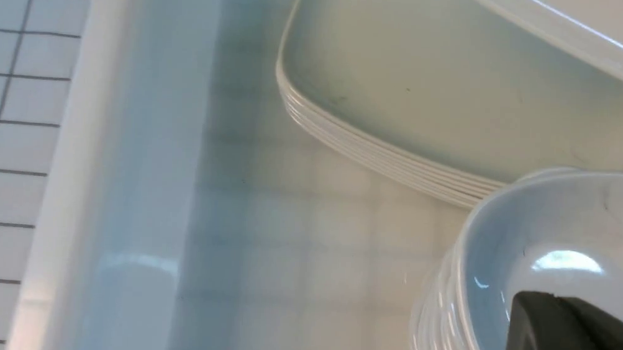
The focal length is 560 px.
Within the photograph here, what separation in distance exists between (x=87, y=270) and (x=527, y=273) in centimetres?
21.2

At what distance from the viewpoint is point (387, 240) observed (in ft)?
1.31

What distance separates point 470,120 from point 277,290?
17.3cm

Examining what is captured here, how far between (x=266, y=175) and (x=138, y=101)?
0.409 ft

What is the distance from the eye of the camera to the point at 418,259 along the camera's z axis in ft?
1.29

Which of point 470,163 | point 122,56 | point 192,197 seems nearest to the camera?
point 122,56

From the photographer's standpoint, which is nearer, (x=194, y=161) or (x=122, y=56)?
(x=122, y=56)

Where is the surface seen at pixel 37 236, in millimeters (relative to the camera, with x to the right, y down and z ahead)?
(-127, 29, 270)

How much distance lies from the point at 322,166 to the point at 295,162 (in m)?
0.02

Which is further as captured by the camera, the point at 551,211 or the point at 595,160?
the point at 595,160

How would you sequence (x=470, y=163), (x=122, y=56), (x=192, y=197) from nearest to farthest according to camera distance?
(x=122, y=56)
(x=470, y=163)
(x=192, y=197)

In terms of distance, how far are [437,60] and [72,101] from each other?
0.23 m

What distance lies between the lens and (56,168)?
0.28m

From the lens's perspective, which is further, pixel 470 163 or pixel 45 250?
pixel 470 163

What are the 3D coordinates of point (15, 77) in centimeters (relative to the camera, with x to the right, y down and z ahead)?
(-23.0, -7.6, 45.6)

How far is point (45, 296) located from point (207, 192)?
6.62 inches

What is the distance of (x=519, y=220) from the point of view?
0.865 feet

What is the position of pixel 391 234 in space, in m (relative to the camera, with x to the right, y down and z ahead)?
(0.058, 0.043, 0.400)

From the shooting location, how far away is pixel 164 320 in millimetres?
379

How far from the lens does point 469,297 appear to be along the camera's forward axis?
24.6cm

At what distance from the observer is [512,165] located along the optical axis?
0.35 meters

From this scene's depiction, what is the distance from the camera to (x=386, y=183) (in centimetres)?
41.5

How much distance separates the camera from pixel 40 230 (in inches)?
10.66
